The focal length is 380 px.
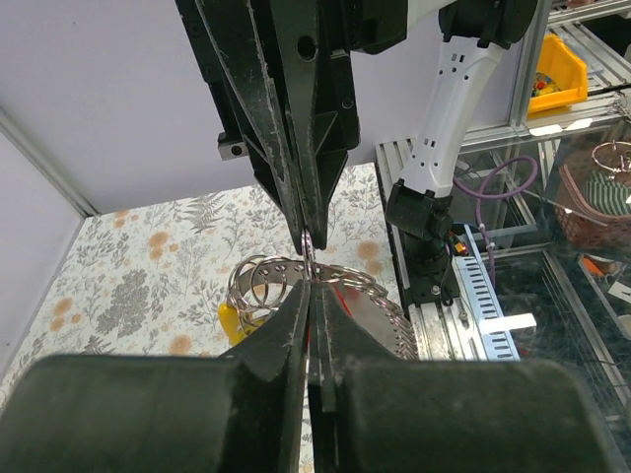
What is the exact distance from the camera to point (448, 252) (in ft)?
2.04

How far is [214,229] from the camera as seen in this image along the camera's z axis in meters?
0.80

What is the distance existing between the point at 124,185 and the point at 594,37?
48.22 inches

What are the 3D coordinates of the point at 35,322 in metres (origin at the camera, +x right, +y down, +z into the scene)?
(-0.550, 0.158, 0.738)

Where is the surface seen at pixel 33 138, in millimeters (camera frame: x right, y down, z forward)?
(-612, -222, 813)

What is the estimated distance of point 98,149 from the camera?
0.84 m

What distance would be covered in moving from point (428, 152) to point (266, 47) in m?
0.39

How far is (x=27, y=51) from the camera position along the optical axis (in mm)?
683

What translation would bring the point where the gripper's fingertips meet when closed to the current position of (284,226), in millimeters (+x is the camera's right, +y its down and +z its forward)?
(-63, -50, 611)

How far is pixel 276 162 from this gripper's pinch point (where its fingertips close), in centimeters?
5.2

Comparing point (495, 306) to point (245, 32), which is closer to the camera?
point (245, 32)

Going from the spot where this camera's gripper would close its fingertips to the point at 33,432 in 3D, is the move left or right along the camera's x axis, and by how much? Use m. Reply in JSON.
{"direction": "left", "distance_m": 0.018}

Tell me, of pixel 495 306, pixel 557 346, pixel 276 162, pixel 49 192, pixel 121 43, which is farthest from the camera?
pixel 49 192

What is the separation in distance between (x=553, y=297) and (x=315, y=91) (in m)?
0.54

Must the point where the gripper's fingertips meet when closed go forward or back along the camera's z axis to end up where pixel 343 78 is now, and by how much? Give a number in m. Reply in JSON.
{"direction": "forward", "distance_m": 0.039}

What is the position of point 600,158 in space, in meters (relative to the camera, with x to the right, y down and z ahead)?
(0.522, -0.154, 0.698)

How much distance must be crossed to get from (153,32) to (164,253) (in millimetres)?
412

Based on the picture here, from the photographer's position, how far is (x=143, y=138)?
0.82 metres

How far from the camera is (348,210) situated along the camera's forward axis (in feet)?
2.46

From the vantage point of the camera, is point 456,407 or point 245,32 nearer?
point 456,407

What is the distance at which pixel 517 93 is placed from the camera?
750 mm

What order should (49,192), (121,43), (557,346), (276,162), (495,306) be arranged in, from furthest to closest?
(49,192) > (121,43) > (495,306) > (557,346) > (276,162)

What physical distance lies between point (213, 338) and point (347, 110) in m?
0.52

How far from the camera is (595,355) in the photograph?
1.597 ft

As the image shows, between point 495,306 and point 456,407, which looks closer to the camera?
point 456,407

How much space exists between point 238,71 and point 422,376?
0.495ft

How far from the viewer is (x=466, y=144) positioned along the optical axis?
79.8 cm
